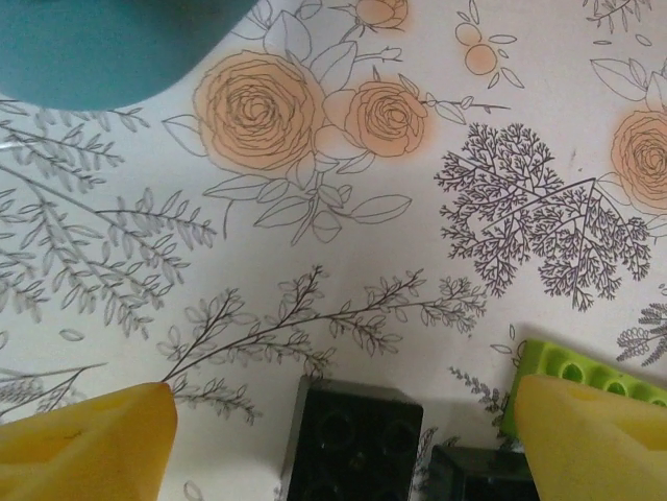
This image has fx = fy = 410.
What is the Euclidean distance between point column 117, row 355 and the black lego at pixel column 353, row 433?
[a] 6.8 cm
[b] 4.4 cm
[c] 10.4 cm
a
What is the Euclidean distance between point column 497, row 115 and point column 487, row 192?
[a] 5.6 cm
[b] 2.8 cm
b
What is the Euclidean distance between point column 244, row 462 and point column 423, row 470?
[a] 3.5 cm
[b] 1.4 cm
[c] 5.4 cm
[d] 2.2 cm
c
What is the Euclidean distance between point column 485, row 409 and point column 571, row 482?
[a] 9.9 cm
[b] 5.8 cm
b
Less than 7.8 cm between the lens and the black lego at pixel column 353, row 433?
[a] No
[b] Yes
a
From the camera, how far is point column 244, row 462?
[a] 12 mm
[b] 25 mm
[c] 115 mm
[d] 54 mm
c
